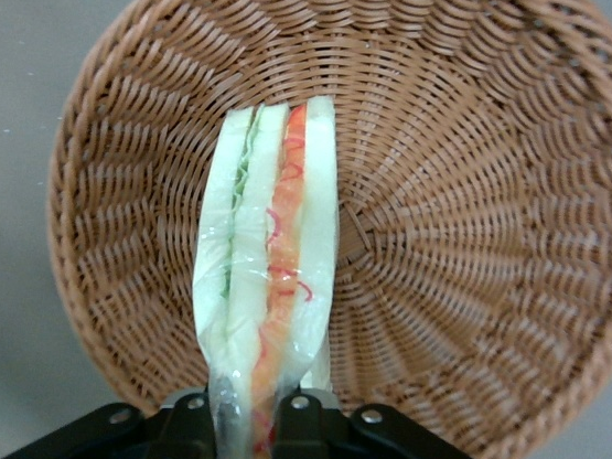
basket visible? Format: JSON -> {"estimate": true}
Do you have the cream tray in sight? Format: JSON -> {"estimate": false}
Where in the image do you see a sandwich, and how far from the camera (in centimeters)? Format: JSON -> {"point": [267, 294], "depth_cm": 13.7}
